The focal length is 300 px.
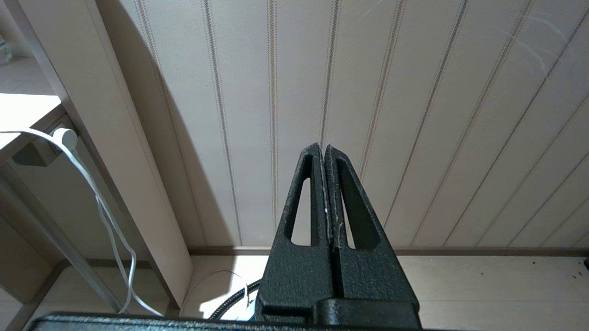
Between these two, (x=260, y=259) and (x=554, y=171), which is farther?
(x=260, y=259)

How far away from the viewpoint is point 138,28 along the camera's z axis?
585 mm

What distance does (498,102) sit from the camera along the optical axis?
0.647 meters

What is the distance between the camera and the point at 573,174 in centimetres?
76.5

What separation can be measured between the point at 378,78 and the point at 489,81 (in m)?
0.230

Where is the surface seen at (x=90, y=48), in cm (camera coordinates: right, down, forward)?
(-34.9, -20.2, 50.3)

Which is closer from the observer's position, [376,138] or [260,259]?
[376,138]

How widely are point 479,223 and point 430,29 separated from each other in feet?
2.103

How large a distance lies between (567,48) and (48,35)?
34.34 inches

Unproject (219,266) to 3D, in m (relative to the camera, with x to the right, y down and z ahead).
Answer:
(-0.267, 0.352, 1.046)

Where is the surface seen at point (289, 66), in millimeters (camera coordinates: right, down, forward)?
(-13, -208, 622)

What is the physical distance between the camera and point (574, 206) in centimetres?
84.5

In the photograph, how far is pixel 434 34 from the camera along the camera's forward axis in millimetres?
562

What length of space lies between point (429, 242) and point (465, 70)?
599mm

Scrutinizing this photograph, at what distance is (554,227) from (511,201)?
21.5cm

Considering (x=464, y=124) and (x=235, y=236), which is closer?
(x=464, y=124)

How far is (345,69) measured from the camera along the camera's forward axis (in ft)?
2.028

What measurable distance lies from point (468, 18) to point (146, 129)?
0.741 m

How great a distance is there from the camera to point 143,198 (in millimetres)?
689

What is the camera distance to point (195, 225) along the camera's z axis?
997mm

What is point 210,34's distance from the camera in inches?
23.06
